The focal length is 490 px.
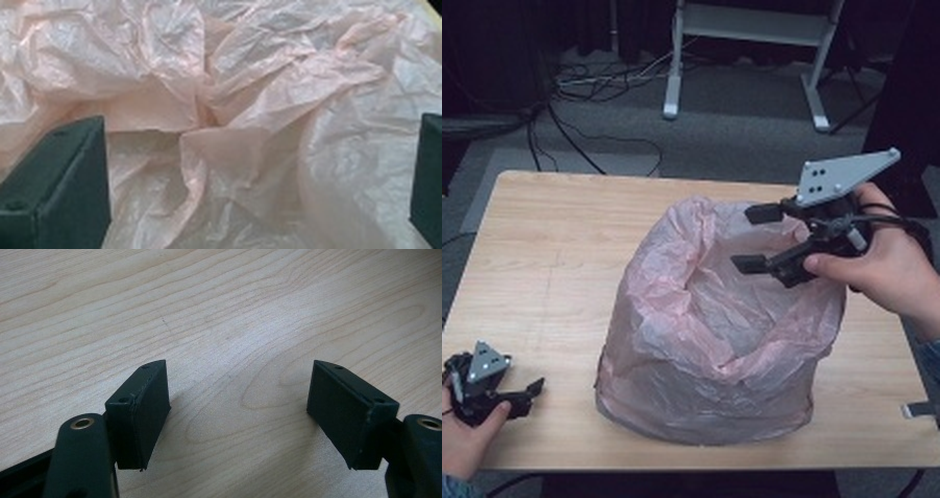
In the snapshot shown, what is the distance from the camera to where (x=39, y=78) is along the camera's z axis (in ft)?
0.49

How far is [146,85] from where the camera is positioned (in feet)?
0.51

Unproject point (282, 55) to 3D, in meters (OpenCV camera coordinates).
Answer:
(0.018, -0.021, 0.148)

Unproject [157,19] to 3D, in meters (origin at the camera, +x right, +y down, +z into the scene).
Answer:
(-0.020, -0.033, 0.153)

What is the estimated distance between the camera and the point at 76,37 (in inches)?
5.95

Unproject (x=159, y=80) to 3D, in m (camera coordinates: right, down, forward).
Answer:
(-0.019, -0.014, 0.152)

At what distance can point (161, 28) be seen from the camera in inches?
5.98

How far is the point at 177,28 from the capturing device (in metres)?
0.15

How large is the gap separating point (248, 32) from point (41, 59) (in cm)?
6.4

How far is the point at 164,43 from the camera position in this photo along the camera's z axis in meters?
0.15

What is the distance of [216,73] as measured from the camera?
0.493 ft

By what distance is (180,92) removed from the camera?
6.01 inches

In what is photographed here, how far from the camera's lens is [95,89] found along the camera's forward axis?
0.15 m
